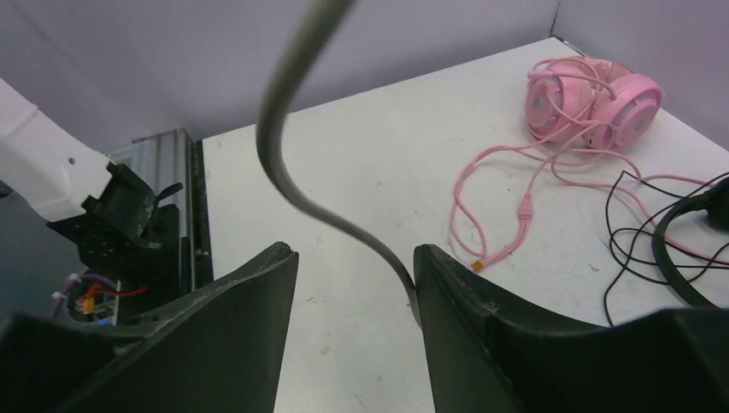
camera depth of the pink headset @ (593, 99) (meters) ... 0.469
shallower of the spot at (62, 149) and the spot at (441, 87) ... spot at (62, 149)
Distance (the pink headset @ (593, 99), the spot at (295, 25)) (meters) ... 0.446
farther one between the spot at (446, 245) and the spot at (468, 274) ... spot at (446, 245)
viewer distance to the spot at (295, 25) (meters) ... 0.592
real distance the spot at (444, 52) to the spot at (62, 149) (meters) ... 0.626
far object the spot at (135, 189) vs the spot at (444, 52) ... spot at (444, 52)
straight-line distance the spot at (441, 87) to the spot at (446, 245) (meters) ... 0.339
